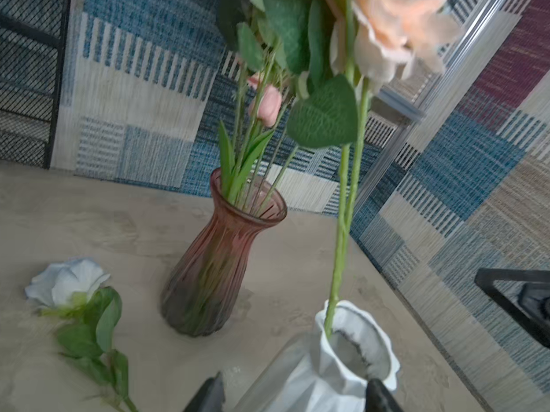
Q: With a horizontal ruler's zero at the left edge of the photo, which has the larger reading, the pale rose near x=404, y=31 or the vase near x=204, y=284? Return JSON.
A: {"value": "the pale rose"}
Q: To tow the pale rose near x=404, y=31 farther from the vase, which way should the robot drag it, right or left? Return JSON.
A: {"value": "right"}
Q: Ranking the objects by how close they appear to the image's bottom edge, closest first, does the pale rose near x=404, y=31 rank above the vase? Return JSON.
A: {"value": "no"}
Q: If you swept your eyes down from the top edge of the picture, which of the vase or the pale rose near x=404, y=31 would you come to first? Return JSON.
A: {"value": "the pale rose"}
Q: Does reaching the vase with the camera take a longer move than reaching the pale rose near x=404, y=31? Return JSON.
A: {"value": "yes"}
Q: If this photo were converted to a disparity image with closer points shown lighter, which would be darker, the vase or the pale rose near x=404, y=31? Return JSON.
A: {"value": "the vase"}
